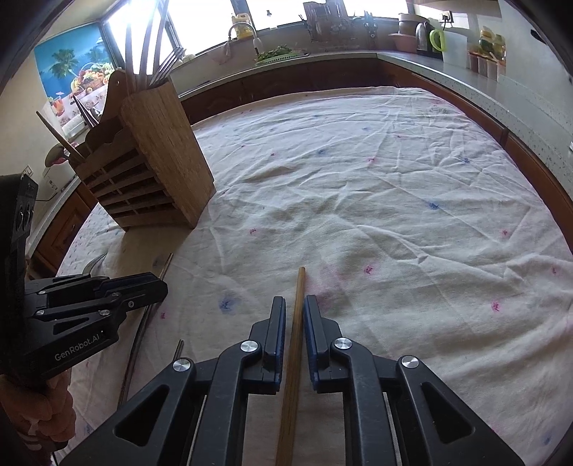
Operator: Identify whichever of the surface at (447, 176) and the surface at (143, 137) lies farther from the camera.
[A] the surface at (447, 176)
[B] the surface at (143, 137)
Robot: [A]
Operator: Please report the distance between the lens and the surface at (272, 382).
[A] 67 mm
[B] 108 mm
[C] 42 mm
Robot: [A]
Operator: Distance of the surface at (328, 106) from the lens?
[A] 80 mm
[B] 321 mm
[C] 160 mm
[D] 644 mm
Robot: [B]
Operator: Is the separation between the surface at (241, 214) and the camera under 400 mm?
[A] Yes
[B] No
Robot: [A]
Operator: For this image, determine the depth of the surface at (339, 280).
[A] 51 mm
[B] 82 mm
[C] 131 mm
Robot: [C]
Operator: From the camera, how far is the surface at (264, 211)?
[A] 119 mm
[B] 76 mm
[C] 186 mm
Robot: [C]
